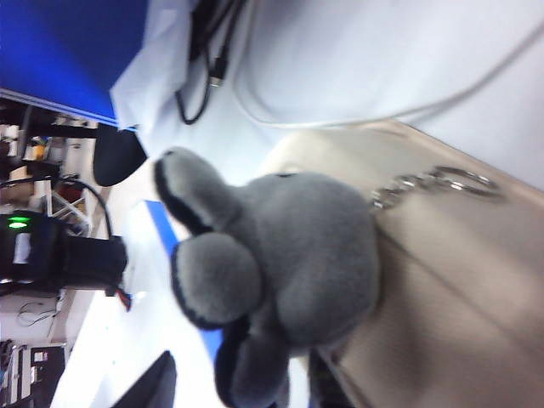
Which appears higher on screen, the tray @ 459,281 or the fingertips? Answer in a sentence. In the picture, the tray @ 459,281 appears higher than the fingertips.
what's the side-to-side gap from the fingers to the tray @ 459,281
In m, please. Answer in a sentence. Lining my fingers up with the tray @ 459,281 takes a sideways move of 0.058 m right.
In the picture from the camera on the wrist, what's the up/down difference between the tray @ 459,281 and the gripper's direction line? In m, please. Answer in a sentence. To bring the jaws onto the tray @ 459,281 vertically in the wrist view, the gripper should travel 0.009 m up.
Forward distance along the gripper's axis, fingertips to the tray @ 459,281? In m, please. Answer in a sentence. Depth-wise, along the approach, the tray @ 459,281 lies in front of the fingers by 0.017 m.
